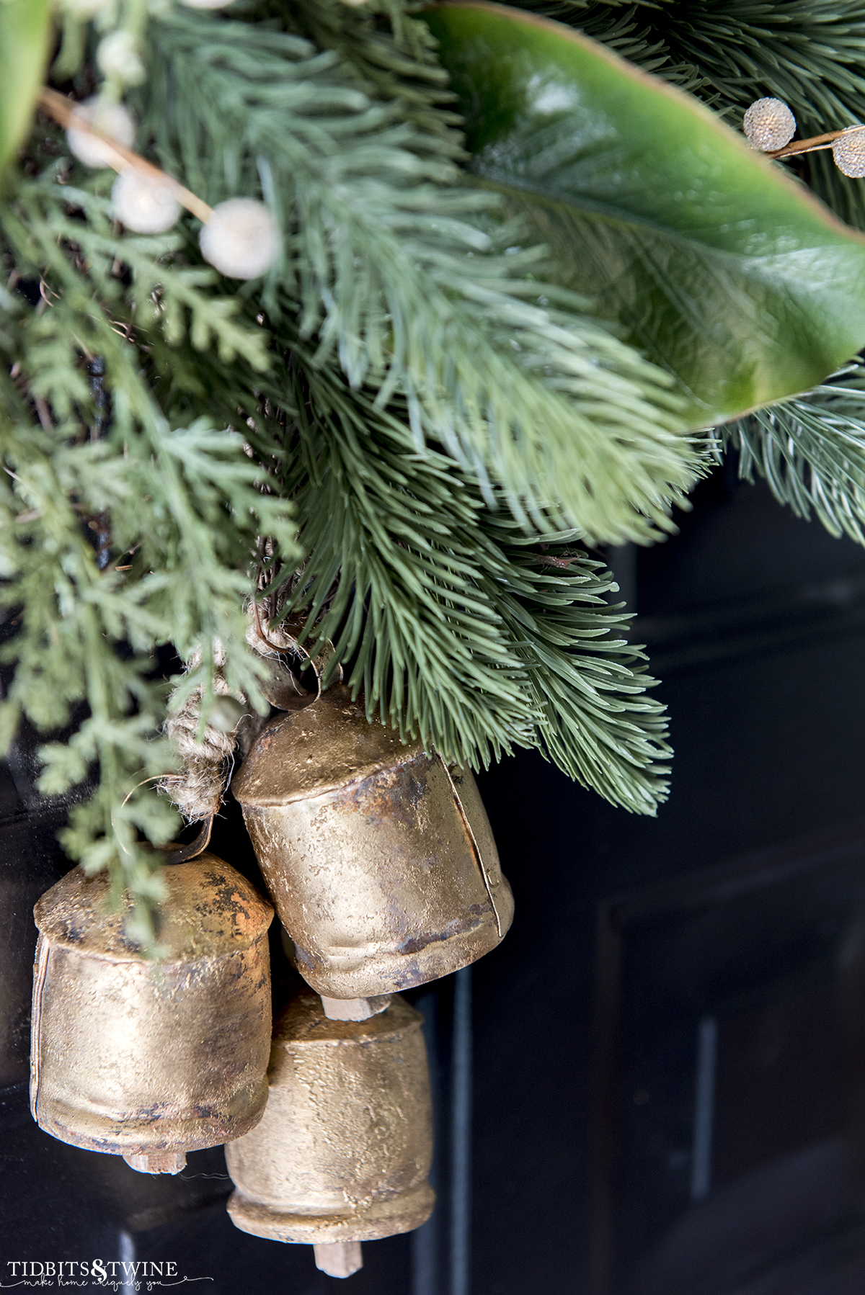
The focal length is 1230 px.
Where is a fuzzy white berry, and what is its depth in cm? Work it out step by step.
Location: (240, 238)
Edges: (235, 198), (245, 277)
Size in the image = sqrt((245 - 235)^2 + (277 - 198)^2) = 80 px
Real size ≈ 1.8 cm
Depth = focal length * real size / size in the image = 1230 * 1.8 / 80 = 27.7 cm
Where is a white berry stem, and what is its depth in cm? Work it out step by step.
Location: (122, 153)
Edges: (39, 93), (210, 215)
Size in the image = sqrt((210 - 39)^2 + (215 - 93)^2) = 210 px
Real size ≈ 4.9 cm
Depth = focal length * real size / size in the image = 1230 * 4.9 / 210 = 28.7 cm
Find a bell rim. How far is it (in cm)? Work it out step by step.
Location: (335, 1225)
Edges: (233, 1223), (431, 1212)
Size in the image = sqrt((431 - 233)^2 + (1223 - 1212)^2) = 198 px
Real size ≈ 7.9 cm
Depth = focal length * real size / size in the image = 1230 * 7.9 / 198 = 49.1 cm
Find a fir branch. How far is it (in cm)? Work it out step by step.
Location: (458, 603)
Edges: (290, 371), (657, 801)
Size in the image = sqrt((657 - 290)^2 + (801 - 371)^2) = 565 px
Real size ≈ 17.8 cm
Depth = focal length * real size / size in the image = 1230 * 17.8 / 565 = 38.8 cm
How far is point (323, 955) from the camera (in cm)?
43.1
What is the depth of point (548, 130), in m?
0.33
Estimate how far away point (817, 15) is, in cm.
41.4
